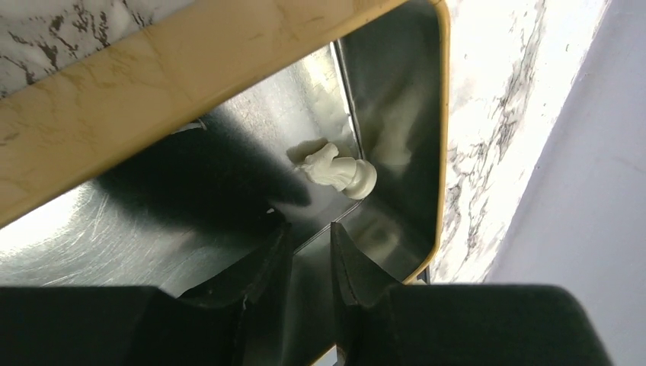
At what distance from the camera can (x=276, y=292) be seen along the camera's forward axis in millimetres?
109

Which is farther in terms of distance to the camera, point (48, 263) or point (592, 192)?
point (592, 192)

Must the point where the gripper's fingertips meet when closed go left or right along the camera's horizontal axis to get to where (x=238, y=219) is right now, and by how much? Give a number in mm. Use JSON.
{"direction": "left", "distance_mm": 28}

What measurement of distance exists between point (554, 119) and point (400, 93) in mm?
252

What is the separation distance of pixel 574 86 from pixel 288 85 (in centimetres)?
26.8

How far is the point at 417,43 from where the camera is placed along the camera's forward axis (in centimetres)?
7.7

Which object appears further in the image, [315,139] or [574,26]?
[574,26]

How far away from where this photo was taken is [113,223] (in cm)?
10.2

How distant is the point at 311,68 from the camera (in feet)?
0.362

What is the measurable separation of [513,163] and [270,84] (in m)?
0.252

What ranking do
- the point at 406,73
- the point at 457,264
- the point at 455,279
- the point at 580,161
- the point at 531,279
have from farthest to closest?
1. the point at 531,279
2. the point at 455,279
3. the point at 457,264
4. the point at 580,161
5. the point at 406,73

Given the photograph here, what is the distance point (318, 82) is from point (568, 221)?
1.140ft

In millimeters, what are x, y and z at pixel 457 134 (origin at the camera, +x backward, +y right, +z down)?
(-198, 79, -31)

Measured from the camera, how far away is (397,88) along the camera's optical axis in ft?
0.318

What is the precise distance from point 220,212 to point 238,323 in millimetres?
69

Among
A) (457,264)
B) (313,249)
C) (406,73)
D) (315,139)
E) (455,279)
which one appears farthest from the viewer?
(455,279)

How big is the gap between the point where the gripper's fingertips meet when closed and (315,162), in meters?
0.034

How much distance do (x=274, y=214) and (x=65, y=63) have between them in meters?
0.087

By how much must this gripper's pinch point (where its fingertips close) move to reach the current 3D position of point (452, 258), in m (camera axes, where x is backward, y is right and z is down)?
(-0.179, 0.134, 0.052)

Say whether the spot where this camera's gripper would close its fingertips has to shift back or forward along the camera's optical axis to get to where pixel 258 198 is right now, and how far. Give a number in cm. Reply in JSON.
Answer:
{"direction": "back", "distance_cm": 1.8}

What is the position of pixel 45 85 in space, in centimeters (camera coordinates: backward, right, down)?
(-7.2, -6.2, -2.3)

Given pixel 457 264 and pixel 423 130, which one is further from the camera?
pixel 457 264

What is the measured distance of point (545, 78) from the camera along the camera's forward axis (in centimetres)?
22.5

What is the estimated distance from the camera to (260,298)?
0.080 meters

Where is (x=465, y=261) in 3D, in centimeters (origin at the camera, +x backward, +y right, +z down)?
(-36.2, 15.4, 8.2)

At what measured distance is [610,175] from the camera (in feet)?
0.931

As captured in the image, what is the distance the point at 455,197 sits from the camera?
0.813 ft
